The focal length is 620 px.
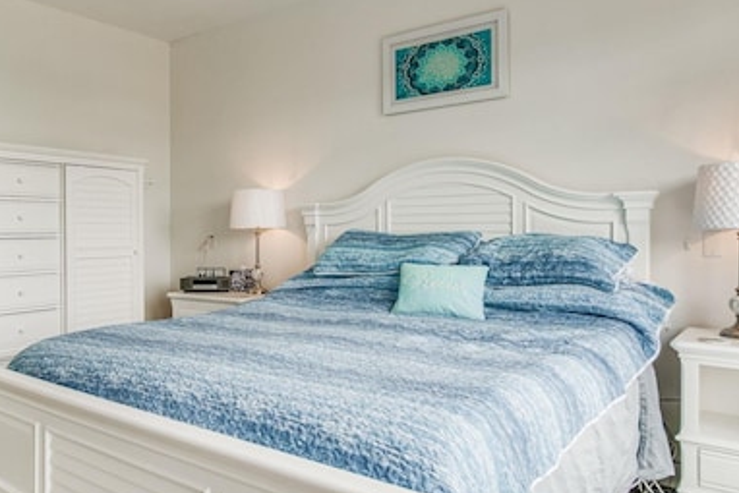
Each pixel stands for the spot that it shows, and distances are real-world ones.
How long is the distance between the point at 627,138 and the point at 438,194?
961 millimetres

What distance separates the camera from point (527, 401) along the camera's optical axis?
5.04ft

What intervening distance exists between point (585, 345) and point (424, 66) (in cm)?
205

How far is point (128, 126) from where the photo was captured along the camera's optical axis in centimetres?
453

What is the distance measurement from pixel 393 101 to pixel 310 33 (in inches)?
32.9

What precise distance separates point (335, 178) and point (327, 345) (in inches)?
80.3

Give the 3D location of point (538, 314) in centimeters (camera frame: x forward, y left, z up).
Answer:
(252, -66, -27)

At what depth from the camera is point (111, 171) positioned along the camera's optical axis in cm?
391

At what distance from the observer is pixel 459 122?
11.4 feet

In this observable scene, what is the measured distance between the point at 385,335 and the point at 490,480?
97 cm

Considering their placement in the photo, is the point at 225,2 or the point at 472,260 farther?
the point at 225,2

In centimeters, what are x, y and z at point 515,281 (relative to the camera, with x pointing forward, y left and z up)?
(274, -62, -15)

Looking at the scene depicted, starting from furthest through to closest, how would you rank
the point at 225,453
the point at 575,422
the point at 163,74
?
the point at 163,74
the point at 575,422
the point at 225,453

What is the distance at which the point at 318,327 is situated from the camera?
93.3 inches

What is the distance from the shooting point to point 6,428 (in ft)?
6.58

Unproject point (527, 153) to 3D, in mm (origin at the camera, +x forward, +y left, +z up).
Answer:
(3263, -802, 482)

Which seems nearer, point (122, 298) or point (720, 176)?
point (720, 176)

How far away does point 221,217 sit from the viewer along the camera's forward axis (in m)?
4.53

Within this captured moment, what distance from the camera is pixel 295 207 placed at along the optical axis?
4.11m

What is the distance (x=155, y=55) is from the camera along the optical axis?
15.5 feet

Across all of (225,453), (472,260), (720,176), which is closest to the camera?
(225,453)

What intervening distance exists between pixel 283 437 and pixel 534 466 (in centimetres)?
57

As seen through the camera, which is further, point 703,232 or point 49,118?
point 49,118
